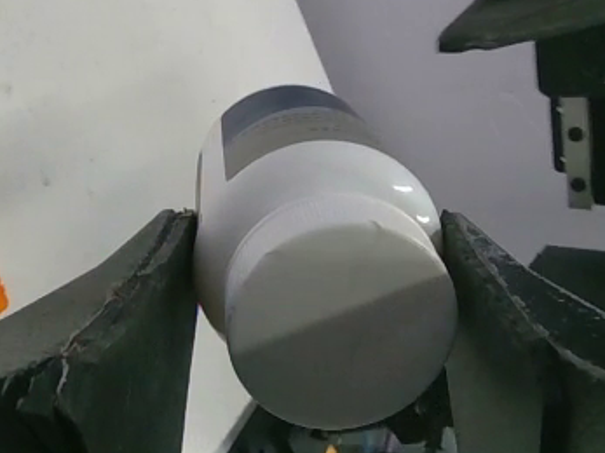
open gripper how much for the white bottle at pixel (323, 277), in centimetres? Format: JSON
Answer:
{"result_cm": 4.6}
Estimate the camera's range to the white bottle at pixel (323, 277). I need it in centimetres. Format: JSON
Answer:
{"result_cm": 10.9}
